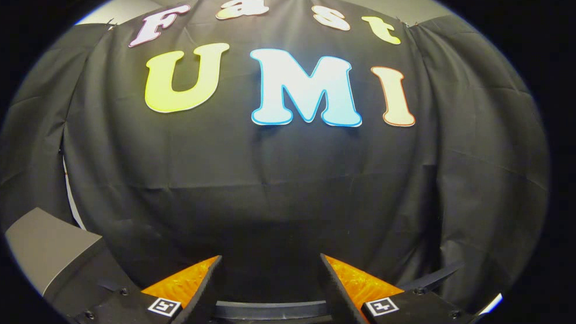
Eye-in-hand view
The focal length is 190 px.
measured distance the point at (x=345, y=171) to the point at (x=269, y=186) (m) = 0.248
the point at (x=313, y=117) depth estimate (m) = 0.561
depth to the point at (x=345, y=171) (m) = 0.592
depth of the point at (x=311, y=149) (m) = 0.571
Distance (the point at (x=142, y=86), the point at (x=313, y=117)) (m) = 0.639
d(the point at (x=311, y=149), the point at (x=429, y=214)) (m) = 0.633
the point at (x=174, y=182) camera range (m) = 0.541
